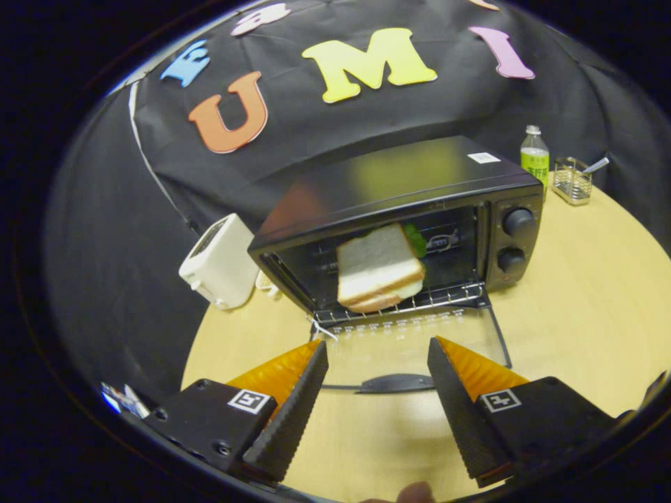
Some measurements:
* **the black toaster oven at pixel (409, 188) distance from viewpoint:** 209 millimeters
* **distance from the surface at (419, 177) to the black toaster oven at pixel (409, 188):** 28 millimeters
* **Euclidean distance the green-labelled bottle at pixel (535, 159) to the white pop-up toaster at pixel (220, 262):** 682 millimeters
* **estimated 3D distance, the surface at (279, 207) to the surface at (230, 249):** 256 millimeters
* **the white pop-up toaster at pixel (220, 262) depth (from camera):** 448 millimeters
